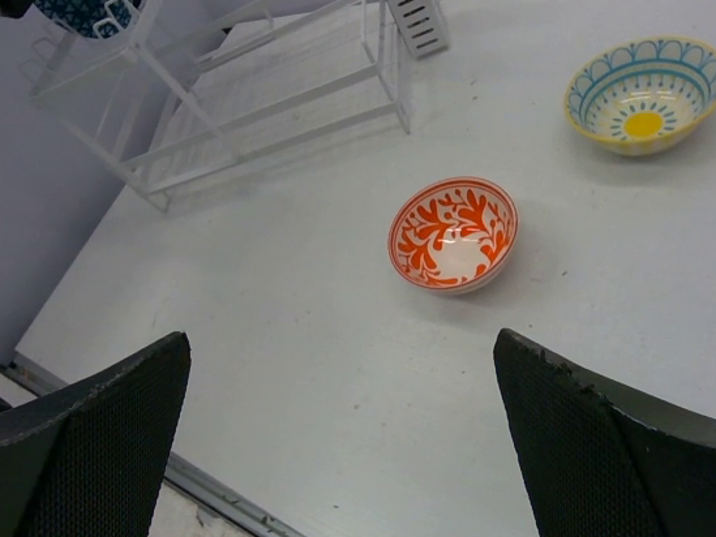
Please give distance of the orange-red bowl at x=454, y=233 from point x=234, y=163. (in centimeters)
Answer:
about 32.2 centimeters
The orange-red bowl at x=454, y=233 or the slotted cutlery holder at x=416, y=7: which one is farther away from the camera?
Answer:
the slotted cutlery holder
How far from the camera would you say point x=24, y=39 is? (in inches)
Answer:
about 28.7 inches
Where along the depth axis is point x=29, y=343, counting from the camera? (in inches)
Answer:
about 29.2 inches
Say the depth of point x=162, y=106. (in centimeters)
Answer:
about 91.6 centimeters
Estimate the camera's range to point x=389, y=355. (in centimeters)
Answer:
about 47.2 centimeters
